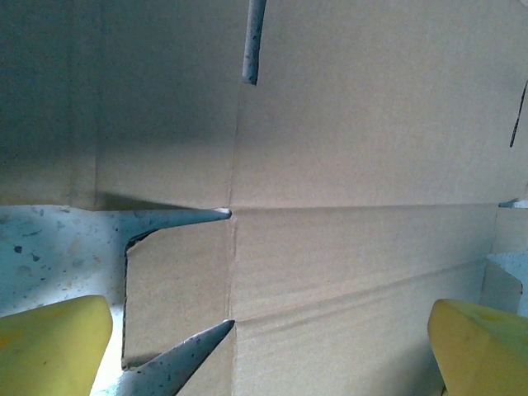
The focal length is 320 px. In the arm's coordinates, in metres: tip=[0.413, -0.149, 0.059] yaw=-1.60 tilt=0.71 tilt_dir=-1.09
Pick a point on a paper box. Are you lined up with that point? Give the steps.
Paper box: at (355, 148)
Spot straight below the gripper: (200, 268)
Gap right in the picture ≈ 0.090 m
Gap up in the picture ≈ 0.048 m
Picture right, in the arm's axes = (cos(yaw), sin(yaw)) = (cos(-1.60), sin(-1.60)) = (-0.029, -1.000)
Picture up, in the arm's axes = (-sin(yaw), cos(yaw)) = (1.000, -0.029)
Move = gap right × picture right + gap up × picture up = 0.090 × (-0.029, -1.000) + 0.048 × (1.000, -0.029) = (0.045, -0.091) m
Goal = tip + move = (0.413, -0.149) + (0.045, -0.091) = (0.458, -0.240) m
Length of the move = √(0.045² + (-0.091)²) = 0.102 m
Lined up (within 0.02 m)? 0.102 ≥ 0.02, so no
